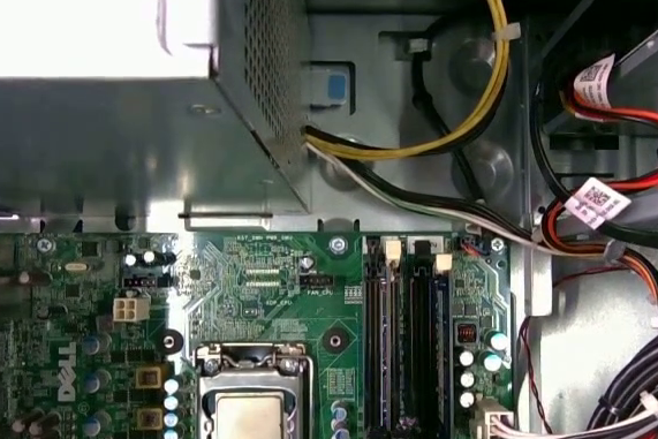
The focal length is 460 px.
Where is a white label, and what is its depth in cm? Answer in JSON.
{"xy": [591, 82], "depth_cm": 15.4}
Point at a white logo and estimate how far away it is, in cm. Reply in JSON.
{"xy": [67, 353], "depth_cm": 20.5}
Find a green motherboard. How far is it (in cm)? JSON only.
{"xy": [176, 372], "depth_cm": 20.4}
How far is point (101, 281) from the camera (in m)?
0.206
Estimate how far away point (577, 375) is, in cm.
22.5
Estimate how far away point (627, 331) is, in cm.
22.7
